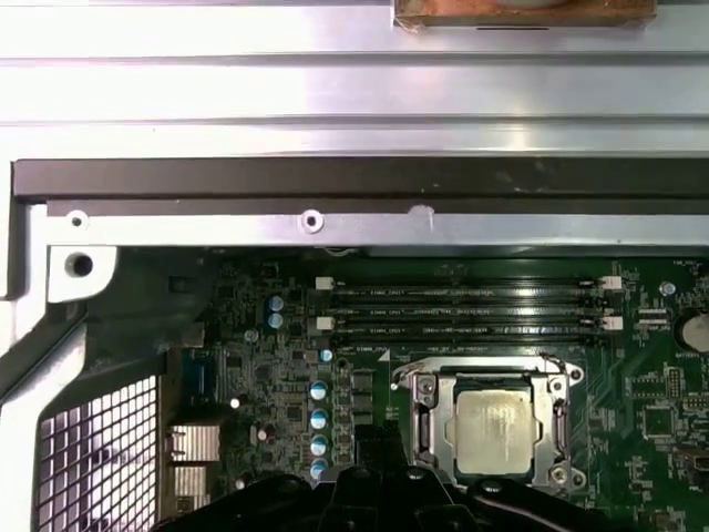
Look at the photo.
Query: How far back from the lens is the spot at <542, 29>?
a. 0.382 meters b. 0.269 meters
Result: b.
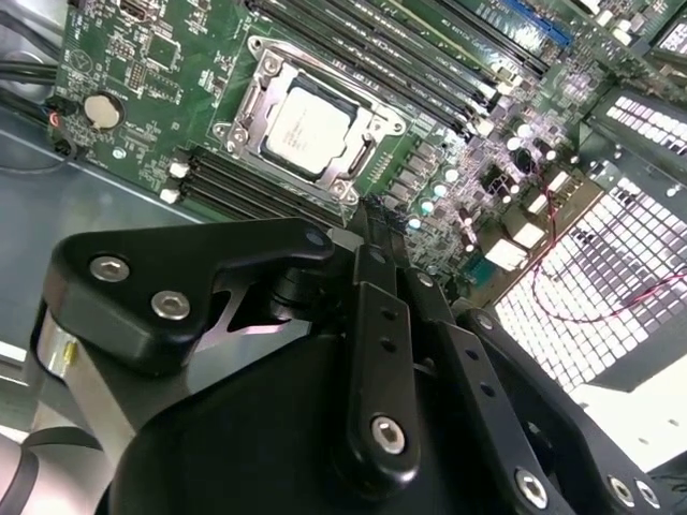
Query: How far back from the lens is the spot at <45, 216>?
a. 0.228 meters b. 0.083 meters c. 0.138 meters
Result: a.
